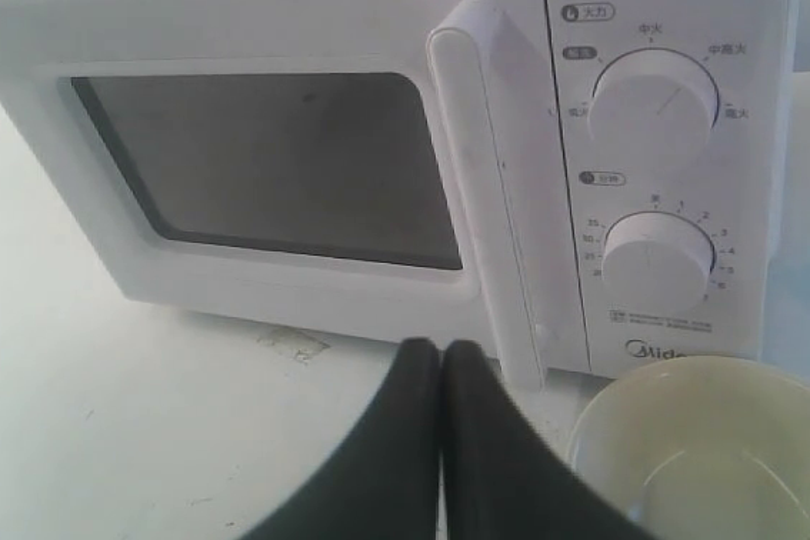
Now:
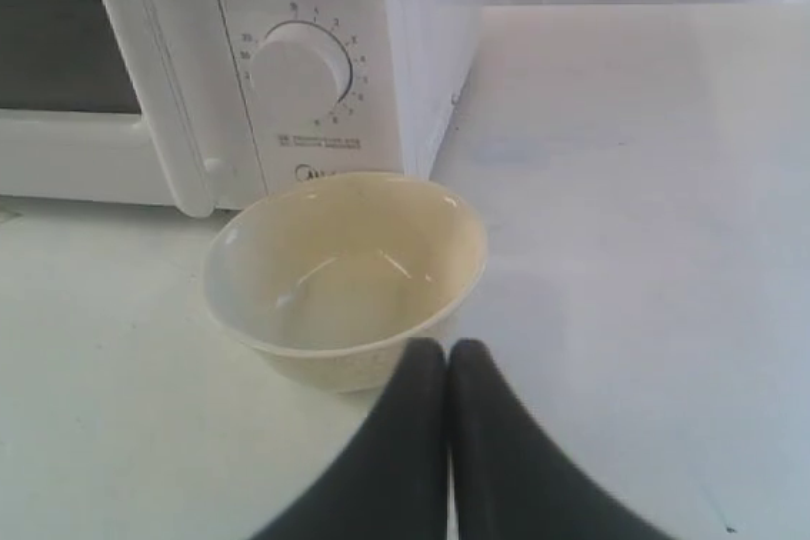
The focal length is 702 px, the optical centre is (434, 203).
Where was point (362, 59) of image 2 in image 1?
[730, 251]
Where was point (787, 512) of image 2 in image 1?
out of view
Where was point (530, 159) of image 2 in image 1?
out of view
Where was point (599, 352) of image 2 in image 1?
out of view
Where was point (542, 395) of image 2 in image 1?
out of view
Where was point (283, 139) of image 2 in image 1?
[617, 315]
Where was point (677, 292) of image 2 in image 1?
out of view
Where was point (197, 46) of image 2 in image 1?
[539, 230]
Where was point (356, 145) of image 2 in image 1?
[706, 328]
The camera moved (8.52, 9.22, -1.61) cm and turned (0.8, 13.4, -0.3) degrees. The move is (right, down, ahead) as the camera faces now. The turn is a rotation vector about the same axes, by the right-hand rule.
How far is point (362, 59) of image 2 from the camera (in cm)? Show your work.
Match in image 1: (730, 251)
Lens distortion: small
Without the rotation = (730, 251) rotated by (-0.8, -13.4, 0.3) degrees = (551, 258)
Shift in y = 258 - 59 = 199 px
Pixels from centre = 258 - 203 = 55 px
Depth = (focal length * move down - pixels from centre * move ahead) / shift = (702 * 9.22 - 55 * (-1.61)) / 199 = (6472.44 - (-88.55)) / 199 = 6560.99 / 199 = 33.0 cm
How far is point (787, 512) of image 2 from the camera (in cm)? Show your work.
Match in image 1: out of view, so can't triangulate
Estimated depth ~ 25.2 cm
